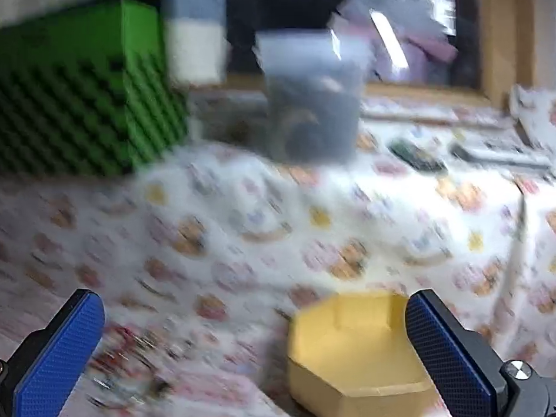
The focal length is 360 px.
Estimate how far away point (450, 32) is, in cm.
40.4
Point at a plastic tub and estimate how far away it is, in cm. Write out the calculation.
Pixel: (316, 73)
Endpoints: (313, 30), (313, 163)
Apparent size = 163 − 30 = 133 px
Real size ≈ 10.3 cm
Distance = focal length × real size / apparent size = 360 × 10.3 / 133 = 27.9 cm
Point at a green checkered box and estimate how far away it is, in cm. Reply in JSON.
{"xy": [74, 92], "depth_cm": 24.7}
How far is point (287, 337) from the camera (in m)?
0.297
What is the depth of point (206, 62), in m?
0.300
